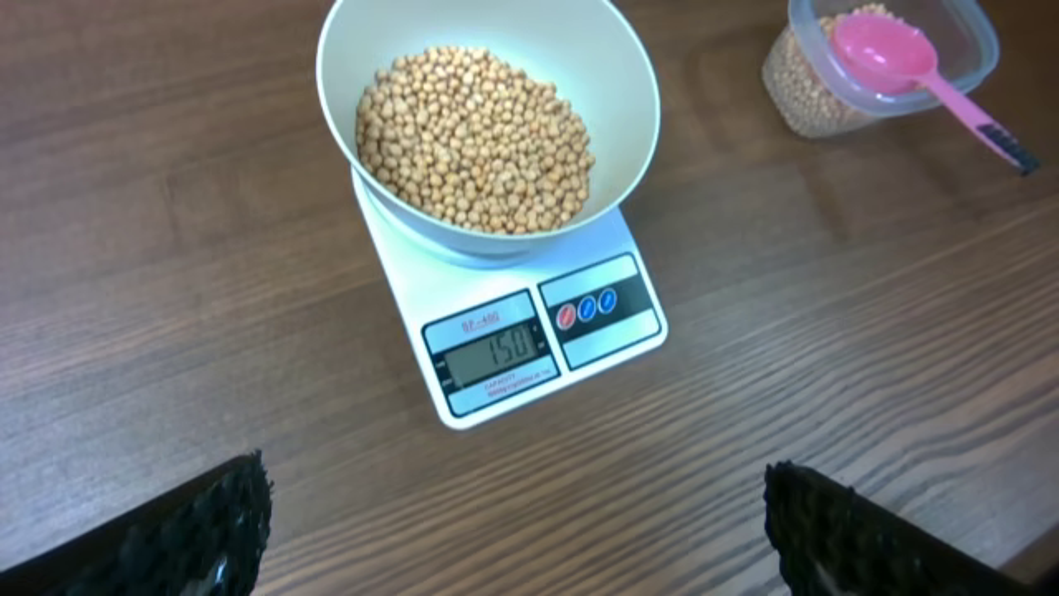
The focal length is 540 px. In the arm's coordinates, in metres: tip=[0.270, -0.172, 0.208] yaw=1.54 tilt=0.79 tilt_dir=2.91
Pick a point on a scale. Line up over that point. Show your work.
Scale: at (627, 336)
Where the gripper would land: (453, 476)
Offset right in the picture ≈ 0.101 m
Offset up in the picture ≈ 0.083 m
Picture right, in the arm's axes = (cos(yaw), sin(yaw)) = (cos(1.54), sin(1.54)) = (0.031, 1.000)
Picture up, in the arm's axes = (-sin(yaw), cos(yaw)) = (-1.000, 0.031)
Move = offset right × picture right + offset up × picture up = 0.101 × (0.031, 1.000) + 0.083 × (-1.000, 0.031) = (-0.080, 0.104) m
New position = tip + move = (0.270, -0.172) + (-0.080, 0.104) = (0.190, -0.068) m
Length of the move = √((-0.080)² + 0.104²) = 0.131 m
Lined up to begin with (within 0.02 m)? 0.131 ≥ 0.02, so no
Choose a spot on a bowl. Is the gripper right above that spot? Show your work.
Bowl: at (632, 103)
Where the gripper would land: (453, 476)
Offset right in the picture ≈ 0.082 m
Offset up in the picture ≈ 0.197 m
Picture right, in the arm's axes = (cos(yaw), sin(yaw)) = (cos(1.54), sin(1.54)) = (0.031, 1.000)
Picture up, in the arm's axes = (-sin(yaw), cos(yaw)) = (-1.000, 0.031)
Move = offset right × picture right + offset up × picture up = 0.082 × (0.031, 1.000) + 0.197 × (-1.000, 0.031) = (-0.194, 0.088) m
New position = tip + move = (0.270, -0.172) + (-0.194, 0.088) = (0.076, -0.084) m
Length of the move = √((-0.194)² + 0.088²) = 0.213 m
Lined up (within 0.02 m)? 0.213 ≥ 0.02, so no
